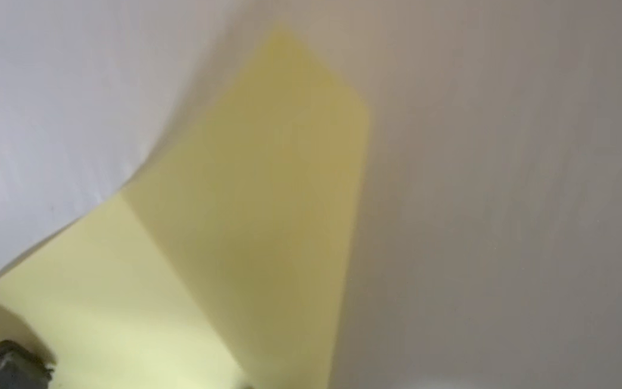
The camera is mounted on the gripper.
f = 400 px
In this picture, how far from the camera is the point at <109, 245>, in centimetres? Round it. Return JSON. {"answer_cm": 7}
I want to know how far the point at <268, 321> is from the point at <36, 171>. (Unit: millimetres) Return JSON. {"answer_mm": 50}
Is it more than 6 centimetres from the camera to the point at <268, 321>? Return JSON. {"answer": true}
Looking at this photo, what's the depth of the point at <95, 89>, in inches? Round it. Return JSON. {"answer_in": 2}
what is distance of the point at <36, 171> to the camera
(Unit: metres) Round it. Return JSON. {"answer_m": 0.07}
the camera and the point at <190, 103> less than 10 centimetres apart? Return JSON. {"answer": true}
